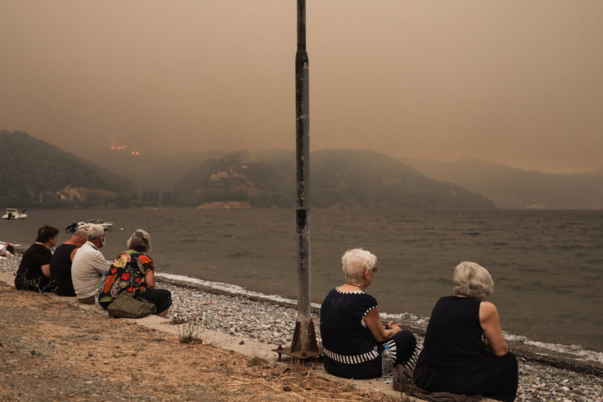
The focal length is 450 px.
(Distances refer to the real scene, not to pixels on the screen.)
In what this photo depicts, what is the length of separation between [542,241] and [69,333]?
69708 mm

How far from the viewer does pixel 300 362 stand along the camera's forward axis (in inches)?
203

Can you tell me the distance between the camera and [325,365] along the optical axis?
5.00 meters

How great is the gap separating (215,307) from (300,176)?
947 centimetres

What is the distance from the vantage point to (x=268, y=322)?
11769 millimetres

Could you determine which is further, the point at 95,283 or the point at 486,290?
the point at 95,283

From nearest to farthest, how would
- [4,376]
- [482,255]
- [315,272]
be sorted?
[4,376], [315,272], [482,255]

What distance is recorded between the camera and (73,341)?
225 inches

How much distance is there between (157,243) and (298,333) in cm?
4346

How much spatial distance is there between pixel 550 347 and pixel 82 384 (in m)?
11.6

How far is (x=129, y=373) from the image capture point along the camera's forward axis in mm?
4611

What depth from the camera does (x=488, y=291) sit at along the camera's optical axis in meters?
4.04

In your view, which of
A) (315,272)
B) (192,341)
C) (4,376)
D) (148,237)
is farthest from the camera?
(315,272)

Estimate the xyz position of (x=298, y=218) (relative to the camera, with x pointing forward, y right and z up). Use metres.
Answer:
(5.49, -0.03, -0.22)

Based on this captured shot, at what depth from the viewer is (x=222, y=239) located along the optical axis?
54.2m

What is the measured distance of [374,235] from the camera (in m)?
71.2

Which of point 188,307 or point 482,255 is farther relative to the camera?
point 482,255

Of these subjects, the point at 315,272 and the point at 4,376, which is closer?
the point at 4,376

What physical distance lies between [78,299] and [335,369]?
5.73 metres

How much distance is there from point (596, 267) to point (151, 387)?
40.5 meters

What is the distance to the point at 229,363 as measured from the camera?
527cm

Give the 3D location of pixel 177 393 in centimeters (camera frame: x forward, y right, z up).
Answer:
(410, -113, -176)

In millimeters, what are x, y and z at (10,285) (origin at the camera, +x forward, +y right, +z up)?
(10002, -6504, -1901)
